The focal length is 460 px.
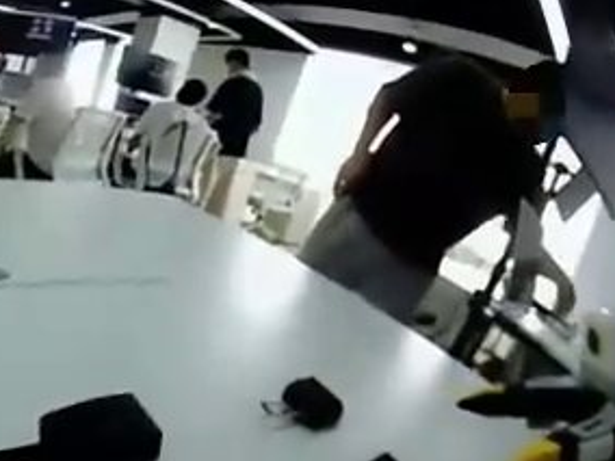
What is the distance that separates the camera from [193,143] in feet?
10.22

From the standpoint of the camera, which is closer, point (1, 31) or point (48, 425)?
point (48, 425)

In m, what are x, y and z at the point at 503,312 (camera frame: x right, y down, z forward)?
(0.508, 0.173, 1.094)

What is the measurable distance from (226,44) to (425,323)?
5.22m

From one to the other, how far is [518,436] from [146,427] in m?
0.58

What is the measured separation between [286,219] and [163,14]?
3441 mm

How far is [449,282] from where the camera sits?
2.46 meters

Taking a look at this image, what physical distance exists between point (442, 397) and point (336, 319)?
21.6 centimetres

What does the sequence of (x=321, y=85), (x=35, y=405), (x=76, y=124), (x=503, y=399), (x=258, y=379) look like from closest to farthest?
(x=35, y=405), (x=503, y=399), (x=258, y=379), (x=76, y=124), (x=321, y=85)

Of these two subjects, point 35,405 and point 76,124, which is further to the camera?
point 76,124

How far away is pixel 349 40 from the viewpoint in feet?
18.27

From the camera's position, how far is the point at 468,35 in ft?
13.95

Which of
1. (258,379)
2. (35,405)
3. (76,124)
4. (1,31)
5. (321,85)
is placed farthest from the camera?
(321,85)

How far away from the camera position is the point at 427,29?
4524 millimetres

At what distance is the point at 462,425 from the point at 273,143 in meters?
5.50

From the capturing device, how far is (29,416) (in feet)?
0.84

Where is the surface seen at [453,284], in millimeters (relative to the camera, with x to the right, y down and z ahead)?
(816, 253, 2460)

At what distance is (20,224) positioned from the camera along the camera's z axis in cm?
62.6

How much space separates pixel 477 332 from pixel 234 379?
90.4 centimetres

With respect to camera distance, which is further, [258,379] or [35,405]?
[258,379]

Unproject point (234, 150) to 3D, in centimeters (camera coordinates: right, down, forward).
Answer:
(-59.3, -70.4, 393.5)

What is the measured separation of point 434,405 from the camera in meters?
0.57

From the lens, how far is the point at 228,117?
12.563 ft
